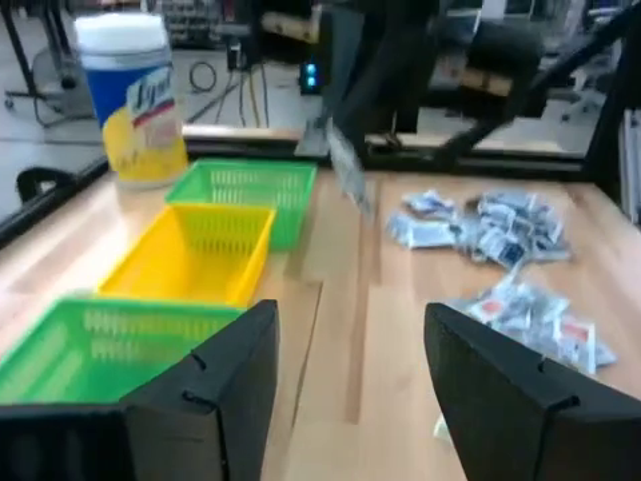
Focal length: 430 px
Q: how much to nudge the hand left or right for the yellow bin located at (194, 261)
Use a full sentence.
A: I need to move sideways to line up with the yellow bin located at (194, 261), and the move is 0.138 m to the left.
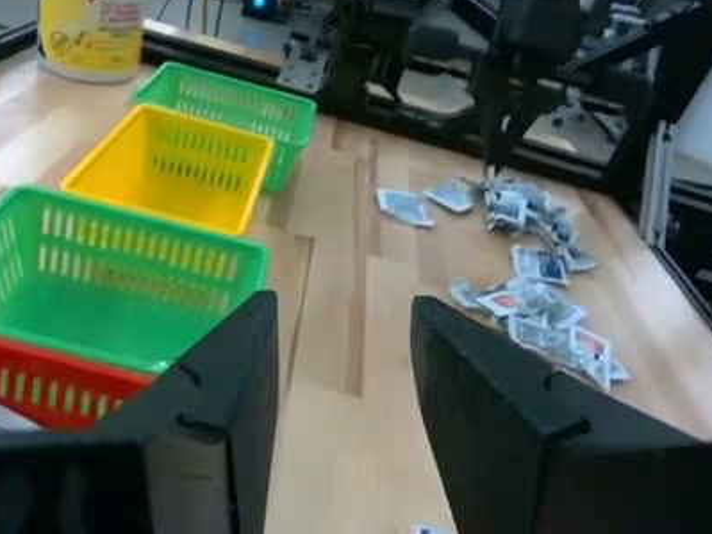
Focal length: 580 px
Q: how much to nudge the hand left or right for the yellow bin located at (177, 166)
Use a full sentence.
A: I need to move sideways to line up with the yellow bin located at (177, 166), and the move is 0.113 m to the left.
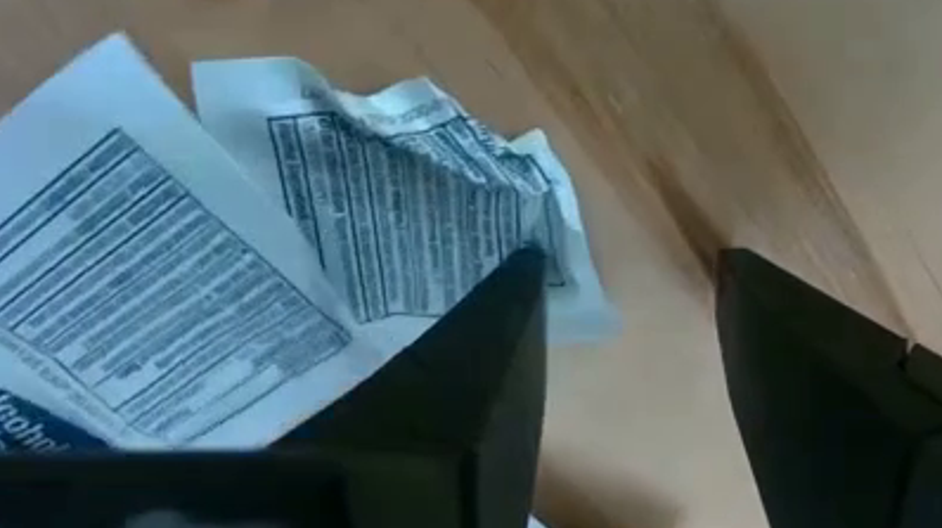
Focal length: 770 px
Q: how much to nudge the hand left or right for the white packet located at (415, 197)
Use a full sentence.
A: I need to move sideways to line up with the white packet located at (415, 197), and the move is 0.032 m to the left.
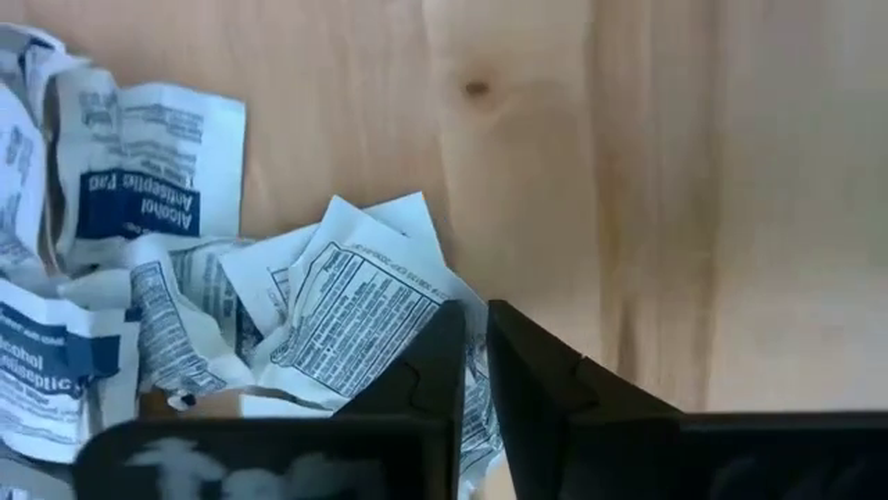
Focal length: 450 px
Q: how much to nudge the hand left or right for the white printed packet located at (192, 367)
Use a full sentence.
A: I need to move sideways to line up with the white printed packet located at (192, 367), and the move is 0.070 m to the left.
